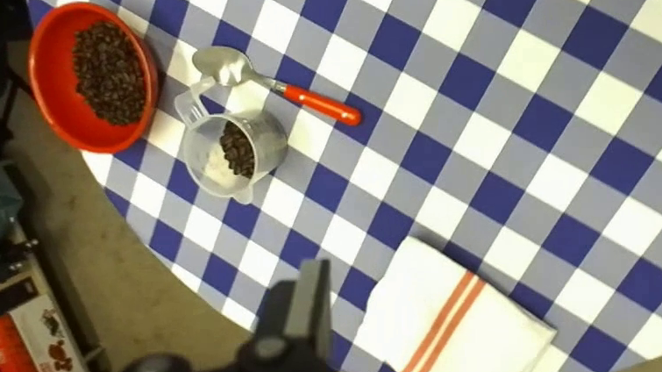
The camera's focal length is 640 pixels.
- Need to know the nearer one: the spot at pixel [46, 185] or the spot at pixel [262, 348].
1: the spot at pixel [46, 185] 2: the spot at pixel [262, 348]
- 2
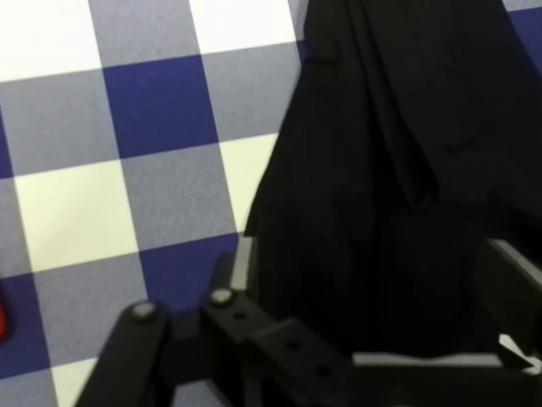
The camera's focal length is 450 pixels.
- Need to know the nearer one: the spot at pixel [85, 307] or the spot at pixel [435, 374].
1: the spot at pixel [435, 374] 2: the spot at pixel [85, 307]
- 1
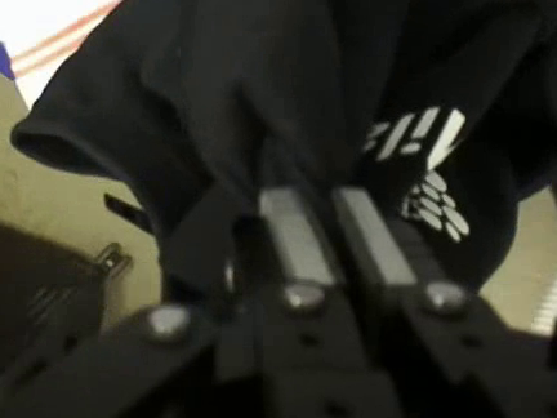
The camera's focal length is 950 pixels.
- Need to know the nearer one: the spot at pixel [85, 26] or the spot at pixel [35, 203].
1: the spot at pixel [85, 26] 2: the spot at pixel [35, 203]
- 1
